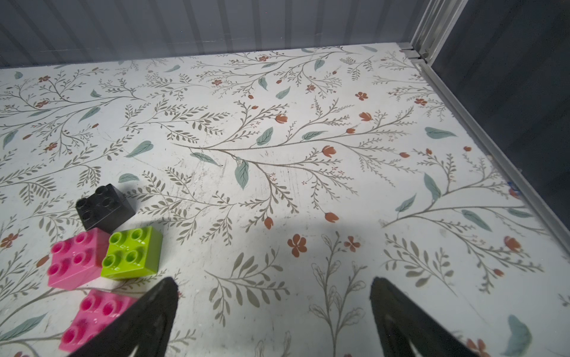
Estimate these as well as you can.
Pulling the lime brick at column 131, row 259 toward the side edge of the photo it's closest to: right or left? left
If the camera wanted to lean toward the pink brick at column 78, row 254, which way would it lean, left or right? left
